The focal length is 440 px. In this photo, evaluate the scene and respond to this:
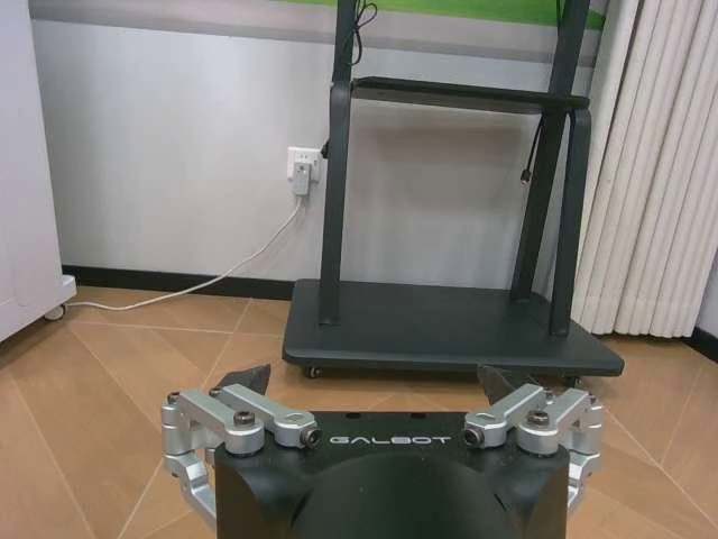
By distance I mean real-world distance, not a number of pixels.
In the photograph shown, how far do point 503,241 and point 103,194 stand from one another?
3.686 feet

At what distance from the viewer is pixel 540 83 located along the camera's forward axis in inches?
44.36

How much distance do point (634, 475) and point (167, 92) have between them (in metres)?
1.292

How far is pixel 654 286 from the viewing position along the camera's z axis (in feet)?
3.728

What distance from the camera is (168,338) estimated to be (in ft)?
3.333

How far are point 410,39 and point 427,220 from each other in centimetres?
46.5

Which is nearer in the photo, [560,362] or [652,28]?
[560,362]

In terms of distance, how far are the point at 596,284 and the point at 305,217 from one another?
30.99 inches

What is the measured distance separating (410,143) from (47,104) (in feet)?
3.097

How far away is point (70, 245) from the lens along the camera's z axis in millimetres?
1238

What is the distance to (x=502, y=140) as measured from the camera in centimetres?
117.2

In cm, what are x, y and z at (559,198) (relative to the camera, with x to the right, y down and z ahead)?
(56.1, -20.5, 119.0)

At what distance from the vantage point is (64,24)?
1067 mm

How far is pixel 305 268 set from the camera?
1.268m

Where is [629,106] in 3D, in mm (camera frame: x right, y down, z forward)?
(642, -388, 1009)

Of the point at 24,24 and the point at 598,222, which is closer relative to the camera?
the point at 24,24

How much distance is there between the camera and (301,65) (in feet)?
3.629

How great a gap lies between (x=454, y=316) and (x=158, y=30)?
39.79 inches

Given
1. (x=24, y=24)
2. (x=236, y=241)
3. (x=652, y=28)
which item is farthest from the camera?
(x=236, y=241)

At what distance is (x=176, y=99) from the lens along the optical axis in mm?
1125

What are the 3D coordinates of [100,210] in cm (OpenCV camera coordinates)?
(-70.3, -17.4, 120.9)

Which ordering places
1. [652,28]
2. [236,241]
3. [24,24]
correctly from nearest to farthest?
[24,24], [652,28], [236,241]
